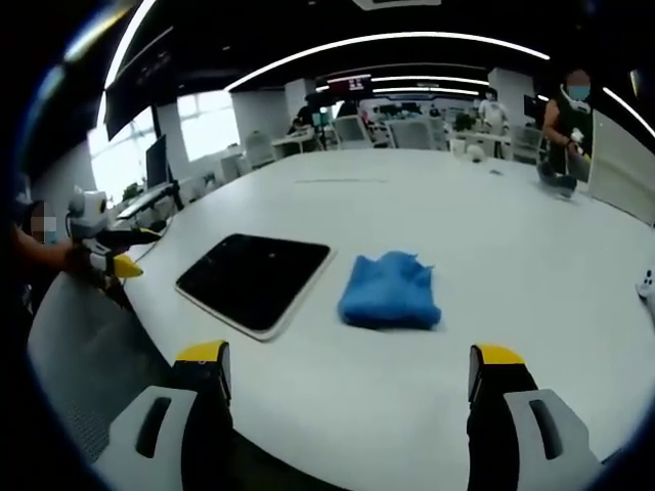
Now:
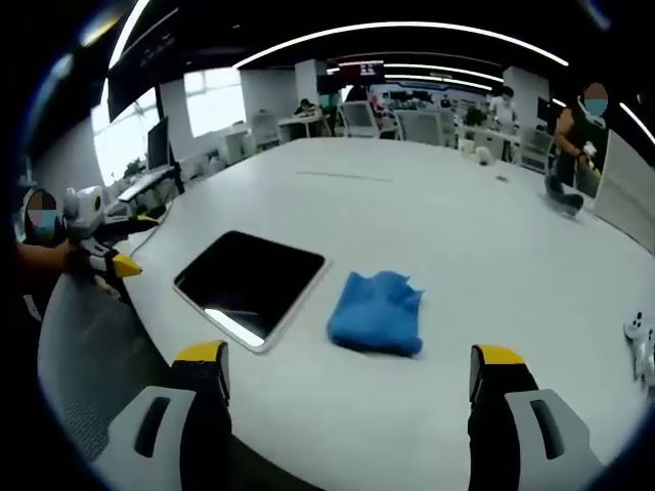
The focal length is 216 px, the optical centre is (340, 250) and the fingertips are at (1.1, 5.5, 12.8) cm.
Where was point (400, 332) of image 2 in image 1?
[416, 304]
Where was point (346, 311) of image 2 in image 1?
[356, 291]
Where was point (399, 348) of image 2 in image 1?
[417, 318]
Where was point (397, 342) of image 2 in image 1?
[414, 312]
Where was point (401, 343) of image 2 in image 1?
[418, 313]
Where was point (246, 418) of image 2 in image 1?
[248, 417]
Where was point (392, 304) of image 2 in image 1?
[403, 280]
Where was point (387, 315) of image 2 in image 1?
[399, 290]
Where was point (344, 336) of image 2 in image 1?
[357, 312]
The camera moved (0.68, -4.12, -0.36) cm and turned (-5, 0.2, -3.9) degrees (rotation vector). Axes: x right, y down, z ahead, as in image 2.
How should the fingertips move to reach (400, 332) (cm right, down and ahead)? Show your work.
Match in image 1: (416, 304)
Lens distortion: too large to triangulate
Depth by eye ≈ 18.6 cm
Right of the camera ≈ 5.6 cm
Down from the camera ≈ 7.7 cm
Offset = (right, down, depth) - fingertips = (5.6, 7.7, 18.6) - (1.1, 5.5, 12.8) = (4.5, 2.2, 5.8) cm
Is that point where the fingertips would close? no
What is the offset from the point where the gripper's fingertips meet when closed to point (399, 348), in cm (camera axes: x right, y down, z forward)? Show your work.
Match in image 1: (417, 318)
Lens distortion: too large to triangulate
Depth by eye ≈ 18.3 cm
Right of the camera ≈ 5.6 cm
Down from the camera ≈ 9.2 cm
Offset = (right, down, depth) - fingertips = (5.6, 9.2, 18.3) - (1.1, 5.5, 12.8) = (4.5, 3.7, 5.5) cm
Is that point where the fingertips would close? no
